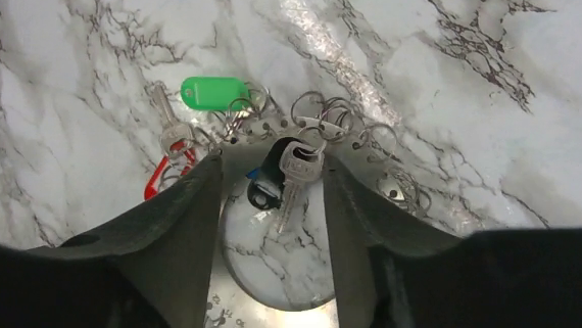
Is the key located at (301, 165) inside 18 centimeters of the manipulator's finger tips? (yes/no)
yes
